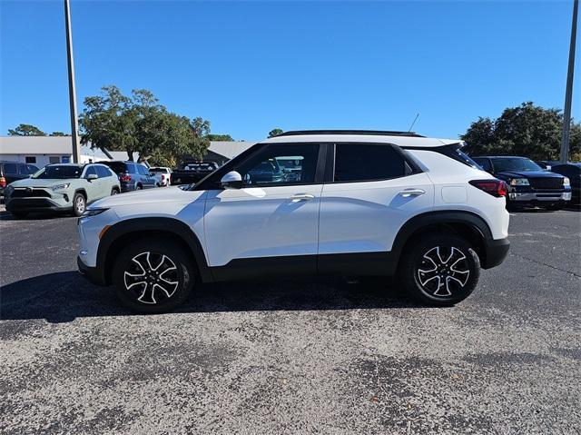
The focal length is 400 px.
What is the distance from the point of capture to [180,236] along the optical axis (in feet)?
13.5

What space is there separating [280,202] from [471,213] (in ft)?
6.60

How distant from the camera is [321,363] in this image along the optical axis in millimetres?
3199

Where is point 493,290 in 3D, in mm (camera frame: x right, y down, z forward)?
(2501, 895, 4969)

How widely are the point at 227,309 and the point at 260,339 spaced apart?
0.82m

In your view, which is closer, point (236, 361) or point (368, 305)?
point (236, 361)

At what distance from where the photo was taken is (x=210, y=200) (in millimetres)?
4070

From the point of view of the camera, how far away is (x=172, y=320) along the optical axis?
4.05m

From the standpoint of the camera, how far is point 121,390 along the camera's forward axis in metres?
2.85

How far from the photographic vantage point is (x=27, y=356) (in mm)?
3359

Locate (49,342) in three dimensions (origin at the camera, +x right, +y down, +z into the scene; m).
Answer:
(-2.15, 1.12, 3.60)

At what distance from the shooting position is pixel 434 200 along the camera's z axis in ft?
13.7

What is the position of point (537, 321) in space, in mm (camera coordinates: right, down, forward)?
(2472, 1034, 4027)

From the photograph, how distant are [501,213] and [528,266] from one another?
2352 millimetres

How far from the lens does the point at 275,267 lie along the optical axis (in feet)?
13.6

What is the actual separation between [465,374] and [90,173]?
1273cm

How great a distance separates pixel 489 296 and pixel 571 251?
11.6 ft

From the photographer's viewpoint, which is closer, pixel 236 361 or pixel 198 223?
pixel 236 361

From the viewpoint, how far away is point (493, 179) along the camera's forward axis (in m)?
4.30

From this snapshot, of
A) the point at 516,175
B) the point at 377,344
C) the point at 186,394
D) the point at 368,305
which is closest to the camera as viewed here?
the point at 186,394

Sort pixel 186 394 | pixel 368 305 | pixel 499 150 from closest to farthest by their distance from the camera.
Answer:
pixel 186 394
pixel 368 305
pixel 499 150

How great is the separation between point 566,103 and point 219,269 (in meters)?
22.9
